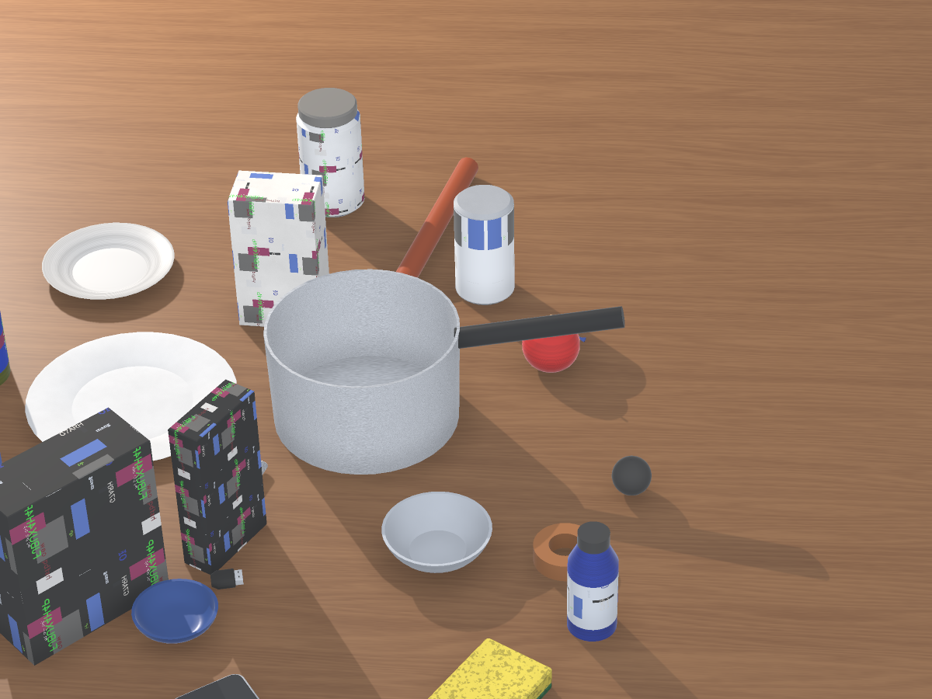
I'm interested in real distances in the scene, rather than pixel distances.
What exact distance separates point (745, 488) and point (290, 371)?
47.0 centimetres

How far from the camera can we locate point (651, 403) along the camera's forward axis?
243.8 centimetres

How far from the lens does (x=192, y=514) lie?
7.232 feet

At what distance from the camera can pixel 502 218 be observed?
251.2 centimetres

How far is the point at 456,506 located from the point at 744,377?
0.380m

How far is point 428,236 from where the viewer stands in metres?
2.644

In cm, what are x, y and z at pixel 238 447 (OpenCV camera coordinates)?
(-21.6, 9.3, 220.3)

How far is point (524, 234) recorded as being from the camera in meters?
2.687

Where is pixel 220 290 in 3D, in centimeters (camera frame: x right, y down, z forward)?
(-27.6, -6.7, 261.1)

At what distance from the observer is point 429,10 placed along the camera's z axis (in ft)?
10.179

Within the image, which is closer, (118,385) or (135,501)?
(135,501)

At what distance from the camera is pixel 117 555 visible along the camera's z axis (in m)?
2.159

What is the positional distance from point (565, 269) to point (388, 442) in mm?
399

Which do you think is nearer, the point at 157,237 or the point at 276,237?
the point at 276,237

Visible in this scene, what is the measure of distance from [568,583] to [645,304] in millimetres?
521

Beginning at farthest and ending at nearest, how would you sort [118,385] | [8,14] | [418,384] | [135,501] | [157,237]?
1. [8,14]
2. [157,237]
3. [118,385]
4. [418,384]
5. [135,501]

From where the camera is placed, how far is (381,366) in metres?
2.489
